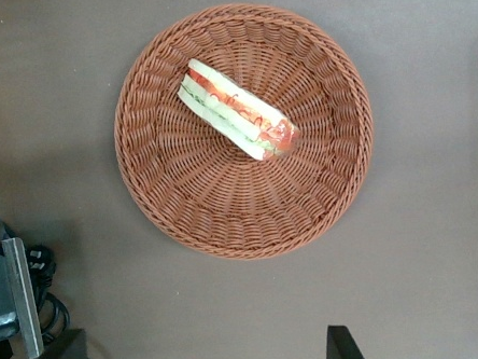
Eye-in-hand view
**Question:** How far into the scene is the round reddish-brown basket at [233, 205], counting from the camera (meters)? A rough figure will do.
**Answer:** 0.54

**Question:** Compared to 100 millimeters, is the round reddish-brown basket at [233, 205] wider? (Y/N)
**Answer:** Y

